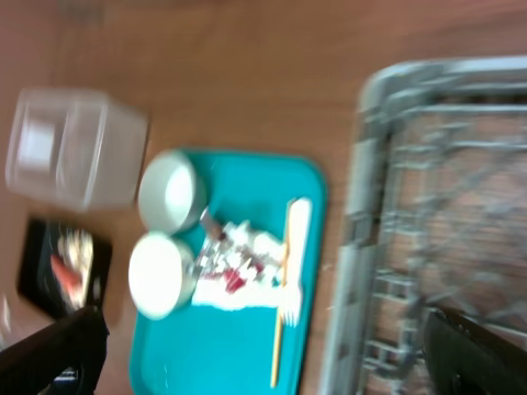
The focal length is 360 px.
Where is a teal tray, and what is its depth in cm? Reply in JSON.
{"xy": [200, 350], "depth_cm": 52.7}
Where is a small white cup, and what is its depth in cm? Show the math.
Position in the image: (161, 280)
Edges: (162, 234), (162, 317)
Span in the image = 317 - 234 = 83 px
True span ≈ 12.2 cm
Distance from the camera = focal length · true span / span in the image = 360 · 12.2 / 83 = 52.9 cm
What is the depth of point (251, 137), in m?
0.518
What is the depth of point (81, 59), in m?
0.803
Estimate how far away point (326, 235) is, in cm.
44.1
